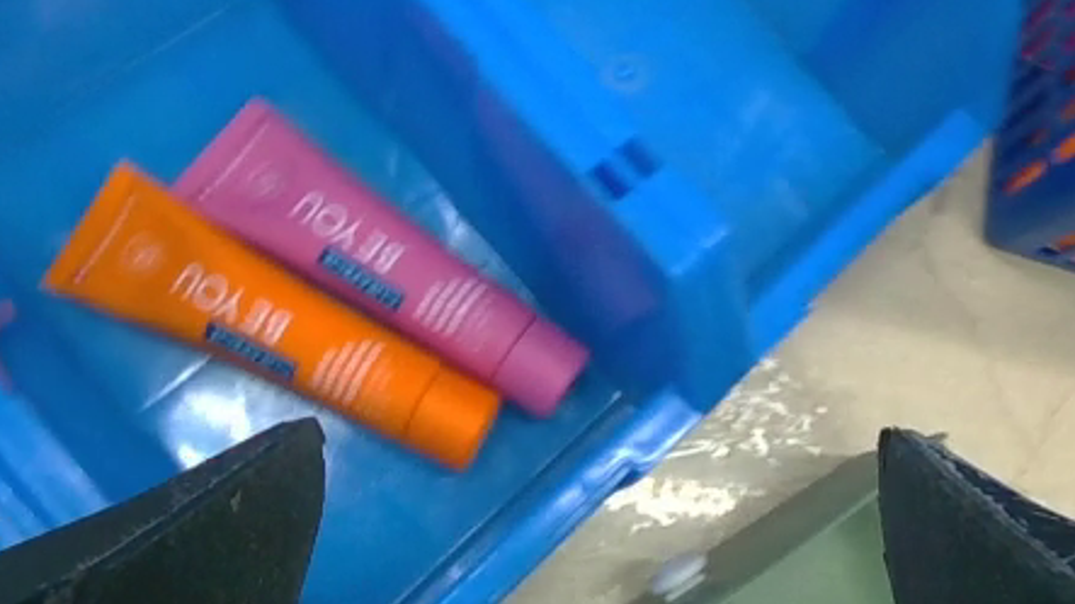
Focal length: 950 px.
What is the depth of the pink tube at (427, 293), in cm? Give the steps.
Real size: about 15.0 cm
Opposite edges: (211, 142), (567, 391)
Apparent size = sqrt((567 - 211)^2 + (391 - 142)^2) = 434 px
Distance = focal length * real size / apparent size = 950 * 15.0 / 434 = 32.8 cm
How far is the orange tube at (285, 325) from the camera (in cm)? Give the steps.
Real size: about 14.9 cm
Opposite edges: (80, 223), (488, 427)
Apparent size = sqrt((488 - 80)^2 + (427 - 223)^2) = 456 px
Distance = focal length * real size / apparent size = 950 * 14.9 / 456 = 31.0 cm
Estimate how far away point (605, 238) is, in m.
0.258
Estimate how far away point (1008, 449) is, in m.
0.377
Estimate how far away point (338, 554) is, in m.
0.307
